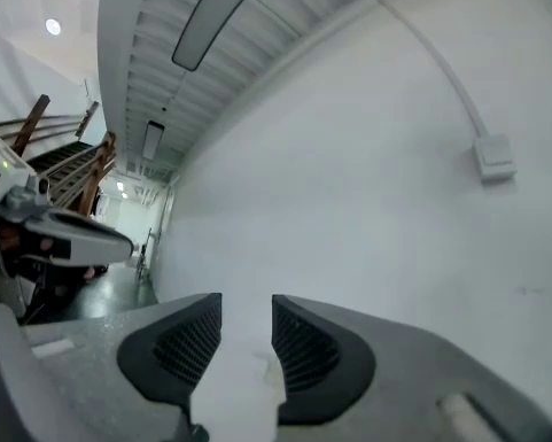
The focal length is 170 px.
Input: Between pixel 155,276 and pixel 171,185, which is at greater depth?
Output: pixel 171,185
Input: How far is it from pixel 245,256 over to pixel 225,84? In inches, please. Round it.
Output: 63
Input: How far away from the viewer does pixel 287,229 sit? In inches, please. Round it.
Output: 25
